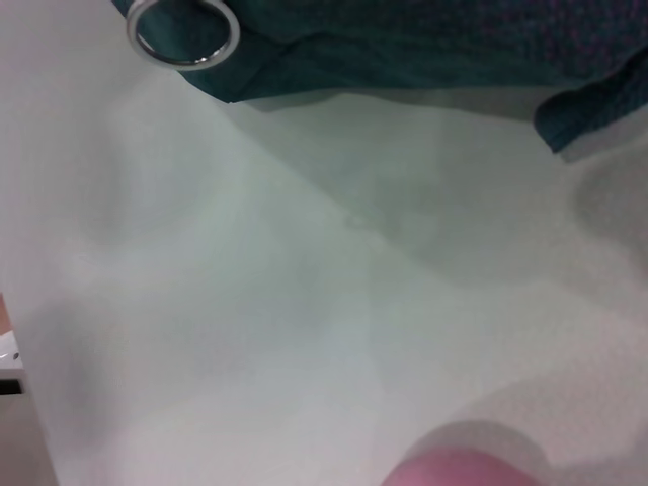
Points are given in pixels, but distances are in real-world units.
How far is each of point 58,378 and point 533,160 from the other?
0.662ft

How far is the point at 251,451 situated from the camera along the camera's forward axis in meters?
0.227

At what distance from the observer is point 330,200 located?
23.9 cm

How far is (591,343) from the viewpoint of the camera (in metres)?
0.216

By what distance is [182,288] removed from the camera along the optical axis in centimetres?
24.2

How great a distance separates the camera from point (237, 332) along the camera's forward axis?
23.6 centimetres

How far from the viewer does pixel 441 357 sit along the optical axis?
0.729ft

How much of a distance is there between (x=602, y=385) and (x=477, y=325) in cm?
4.6

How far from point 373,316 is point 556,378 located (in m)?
0.067

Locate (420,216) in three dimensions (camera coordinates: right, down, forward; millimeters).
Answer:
(34, -11, 232)

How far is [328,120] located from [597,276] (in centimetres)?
11.6

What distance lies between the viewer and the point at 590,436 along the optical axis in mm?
210

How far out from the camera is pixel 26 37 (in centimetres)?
27.4

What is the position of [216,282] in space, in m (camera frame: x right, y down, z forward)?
(-0.045, 0.015, 0.240)
